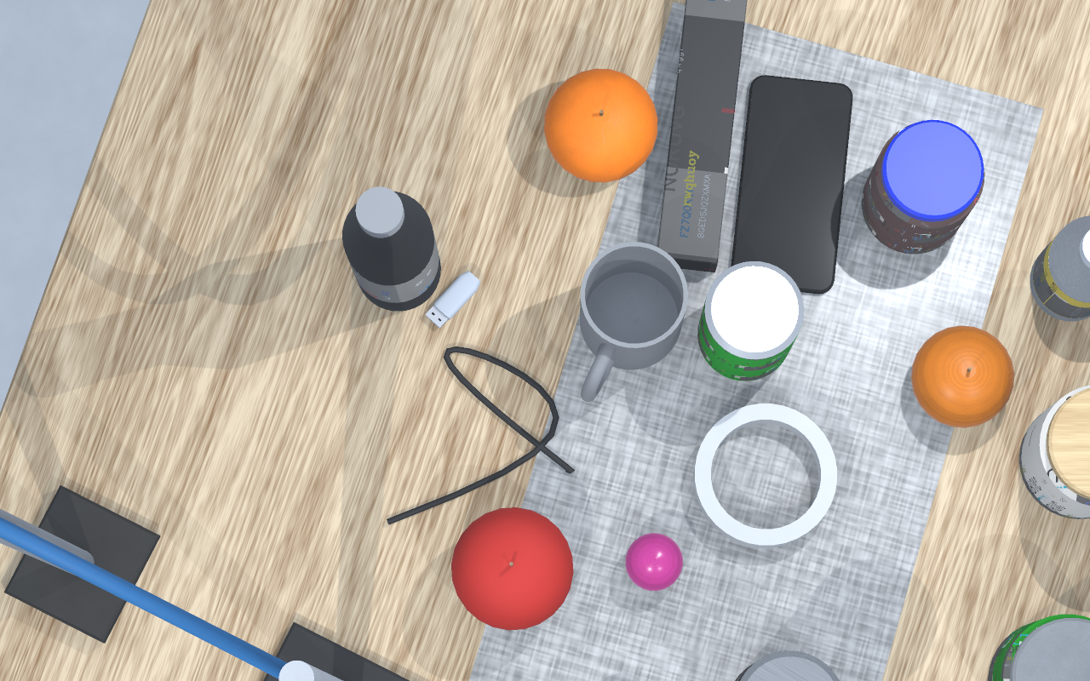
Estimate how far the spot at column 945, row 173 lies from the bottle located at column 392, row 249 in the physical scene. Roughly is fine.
0.4 m
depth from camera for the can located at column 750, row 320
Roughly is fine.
2.1 m
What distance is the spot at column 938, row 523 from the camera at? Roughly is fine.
2.2 m
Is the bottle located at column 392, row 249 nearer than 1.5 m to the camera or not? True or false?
false
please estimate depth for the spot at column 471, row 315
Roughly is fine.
2.2 m
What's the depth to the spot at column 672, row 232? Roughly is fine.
2.2 m
